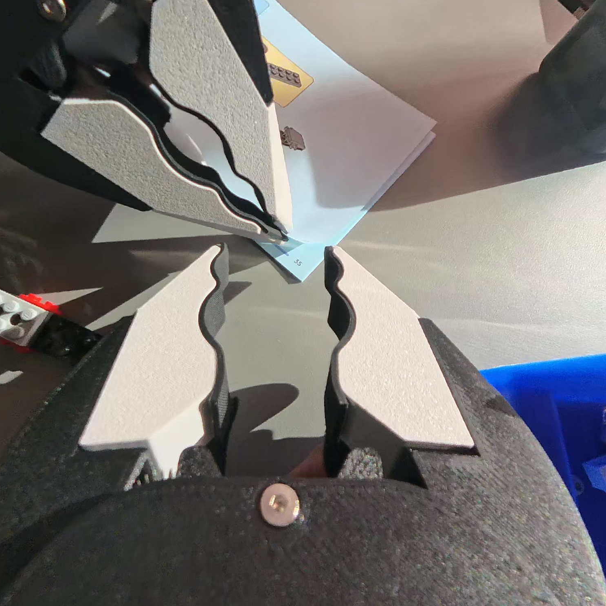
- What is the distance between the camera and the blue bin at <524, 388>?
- 11 cm
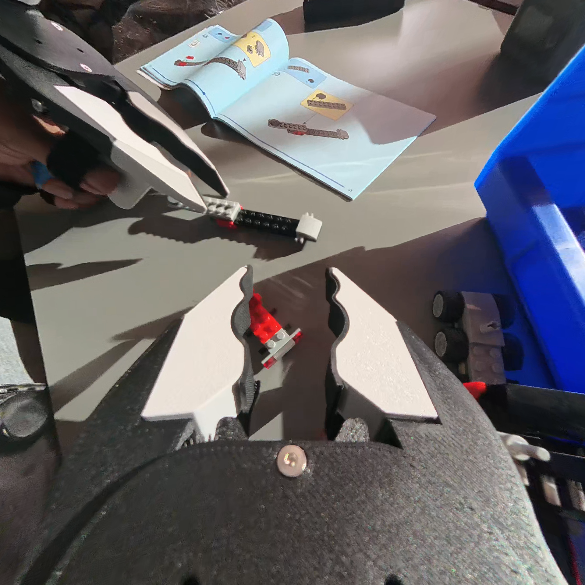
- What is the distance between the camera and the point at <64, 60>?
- 16 cm
